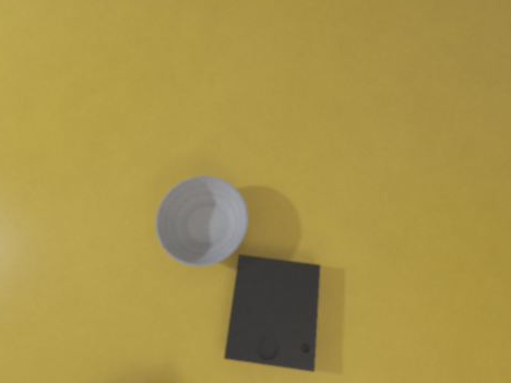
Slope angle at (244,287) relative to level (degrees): 0
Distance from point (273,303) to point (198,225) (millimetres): 189
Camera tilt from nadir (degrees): 18
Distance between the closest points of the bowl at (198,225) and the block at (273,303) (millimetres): 16
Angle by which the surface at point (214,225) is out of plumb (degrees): 90
